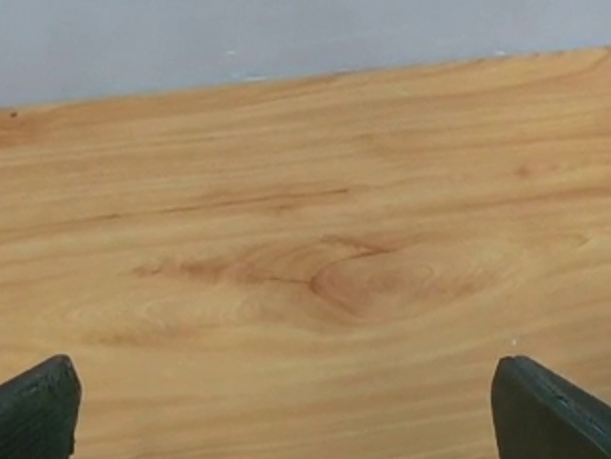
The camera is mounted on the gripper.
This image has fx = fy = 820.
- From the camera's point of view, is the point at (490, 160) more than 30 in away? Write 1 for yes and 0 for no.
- 0
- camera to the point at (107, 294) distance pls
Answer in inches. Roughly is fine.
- roughly 16 in
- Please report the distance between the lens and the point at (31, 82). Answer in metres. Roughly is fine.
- roughly 0.47 m
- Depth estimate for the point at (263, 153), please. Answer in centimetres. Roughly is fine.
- roughly 47 cm
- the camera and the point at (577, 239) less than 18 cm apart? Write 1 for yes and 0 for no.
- 0
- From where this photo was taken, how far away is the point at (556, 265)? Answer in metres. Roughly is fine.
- roughly 0.43 m
